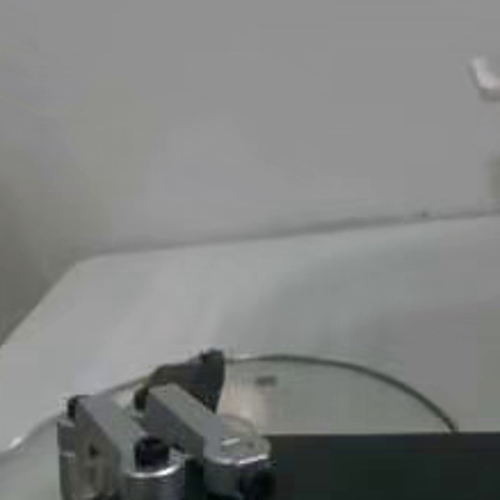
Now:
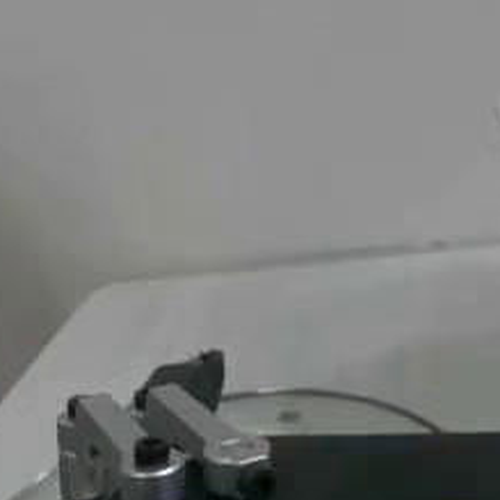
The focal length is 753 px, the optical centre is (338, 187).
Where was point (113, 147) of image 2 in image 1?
[93, 118]
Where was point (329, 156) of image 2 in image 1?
[311, 127]
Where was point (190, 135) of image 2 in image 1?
[171, 107]
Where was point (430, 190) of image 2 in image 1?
[412, 161]
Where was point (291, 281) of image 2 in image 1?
[272, 253]
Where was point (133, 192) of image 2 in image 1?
[114, 165]
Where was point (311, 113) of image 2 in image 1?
[293, 83]
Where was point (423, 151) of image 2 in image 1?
[405, 122]
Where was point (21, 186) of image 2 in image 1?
[1, 158]
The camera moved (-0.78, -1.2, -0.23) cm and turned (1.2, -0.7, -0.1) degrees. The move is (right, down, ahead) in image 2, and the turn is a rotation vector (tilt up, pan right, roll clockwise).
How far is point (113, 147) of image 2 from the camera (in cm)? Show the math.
In image 1: (93, 118)
Lens distortion: small
Without the rotation = (93, 118) rotated by (-1.2, 0.7, 0.1) degrees = (104, 134)
Parallax in y = 134 − 147 = -13 px
Pixels from centre = 134 − 187 = -53 px
Depth = (focal length × move down − pixels from centre × move ahead) ÷ parallax = (753 × (-1.2) − (-53) × (-0.23)) ÷ (-13) = (-903.6 − 12.19) ÷ (-13) = -915.79 ÷ (-13) = 70.4 cm
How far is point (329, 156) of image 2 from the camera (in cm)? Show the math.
In image 1: (311, 127)
Lens distortion: small
Without the rotation = (311, 127) rotated by (-1.2, 0.7, 0.1) degrees = (320, 143)
Parallax in y = 143 − 156 = -13 px
Pixels from centre = 143 − 187 = -44 px
Depth = (focal length × move down − pixels from centre × move ahead) ÷ parallax = (753 × (-1.2) − (-44) × (-0.23)) ÷ (-13) = (-903.6 − 10.12) ÷ (-13) = -913.72 ÷ (-13) = 70.3 cm
